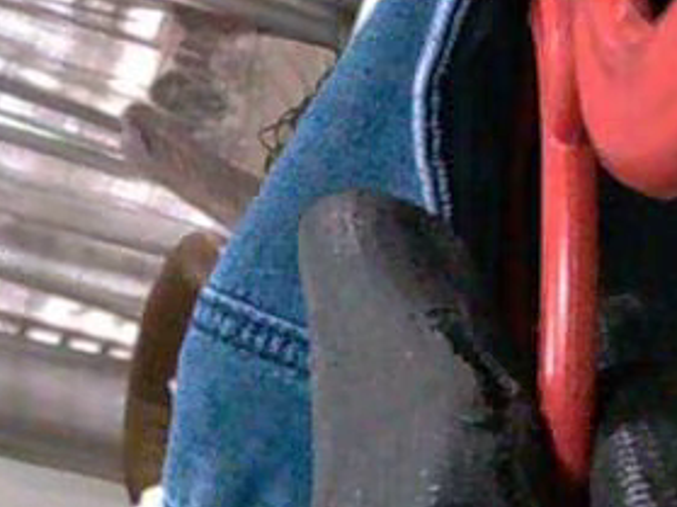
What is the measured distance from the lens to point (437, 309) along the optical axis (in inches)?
2.80

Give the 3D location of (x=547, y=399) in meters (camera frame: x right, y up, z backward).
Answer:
(0.015, -0.010, -0.069)

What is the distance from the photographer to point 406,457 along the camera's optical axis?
61mm

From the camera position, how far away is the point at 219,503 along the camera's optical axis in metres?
0.148

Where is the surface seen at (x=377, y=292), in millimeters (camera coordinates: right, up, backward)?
(3, -3, -74)

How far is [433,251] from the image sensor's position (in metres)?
0.080

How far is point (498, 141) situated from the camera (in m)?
0.105

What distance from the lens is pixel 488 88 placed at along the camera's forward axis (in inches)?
4.11

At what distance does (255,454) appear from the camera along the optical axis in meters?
0.144

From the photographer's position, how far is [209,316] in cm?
15.4

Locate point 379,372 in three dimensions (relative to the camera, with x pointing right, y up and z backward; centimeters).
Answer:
(0.3, -0.8, -6.7)

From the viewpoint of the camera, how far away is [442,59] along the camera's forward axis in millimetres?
102
